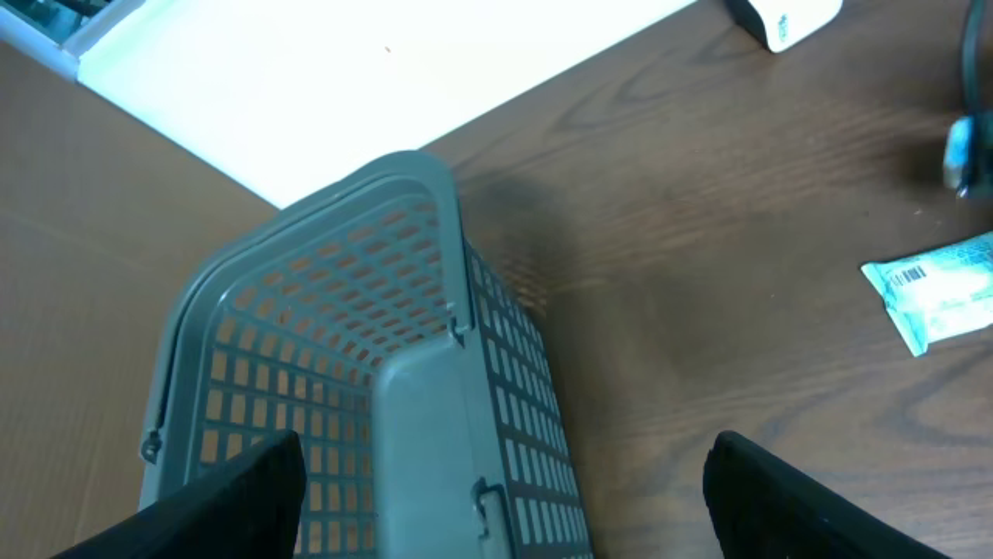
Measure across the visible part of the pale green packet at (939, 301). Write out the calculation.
Real size: about 7.6 cm
Edges: (927, 253), (948, 337)
Size in pixels = sqrt((948 - 927)^2 + (337 - 253)^2) = 87 px
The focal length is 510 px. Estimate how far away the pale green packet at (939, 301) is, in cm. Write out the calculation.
Distance = focal length * real size / size in pixels = 510 * 7.6 / 87 = 44.6 cm
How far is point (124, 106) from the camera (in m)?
0.691
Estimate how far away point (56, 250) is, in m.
0.551
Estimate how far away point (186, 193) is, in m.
0.719
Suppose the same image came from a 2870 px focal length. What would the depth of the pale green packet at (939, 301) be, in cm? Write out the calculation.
Distance = focal length * real size / size in pixels = 2870 * 7.6 / 87 = 250.7 cm
